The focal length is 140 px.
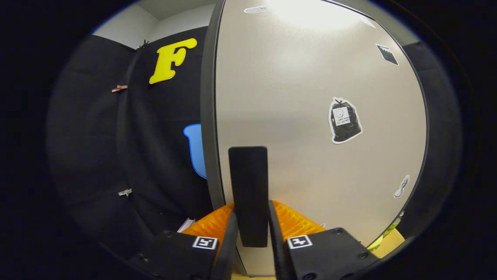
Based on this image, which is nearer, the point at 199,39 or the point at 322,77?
the point at 322,77

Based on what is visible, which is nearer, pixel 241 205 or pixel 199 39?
pixel 241 205

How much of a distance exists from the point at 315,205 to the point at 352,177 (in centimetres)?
6.0

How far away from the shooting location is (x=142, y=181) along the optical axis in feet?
2.118

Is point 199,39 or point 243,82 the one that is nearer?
point 243,82

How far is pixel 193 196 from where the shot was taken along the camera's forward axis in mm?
657

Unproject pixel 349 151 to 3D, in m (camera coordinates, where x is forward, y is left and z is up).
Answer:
(0.132, -0.113, -0.015)

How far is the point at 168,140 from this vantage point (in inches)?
25.30

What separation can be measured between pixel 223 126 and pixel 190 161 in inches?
23.35

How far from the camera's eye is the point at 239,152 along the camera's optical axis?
0.109m

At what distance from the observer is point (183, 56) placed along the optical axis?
23.27 inches

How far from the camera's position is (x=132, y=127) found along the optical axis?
2.045ft

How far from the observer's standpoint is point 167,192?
65.6 cm

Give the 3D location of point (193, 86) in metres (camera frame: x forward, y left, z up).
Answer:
(0.614, 0.272, 0.298)

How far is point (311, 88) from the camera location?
0.123 m

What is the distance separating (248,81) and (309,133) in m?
0.082

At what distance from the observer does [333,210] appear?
14.5 centimetres

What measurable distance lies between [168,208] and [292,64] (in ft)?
3.067

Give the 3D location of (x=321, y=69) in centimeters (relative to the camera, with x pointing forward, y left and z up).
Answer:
(11.8, -7.5, 8.6)

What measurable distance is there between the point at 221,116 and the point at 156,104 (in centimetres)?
70.2

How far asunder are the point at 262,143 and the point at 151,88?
0.807 m
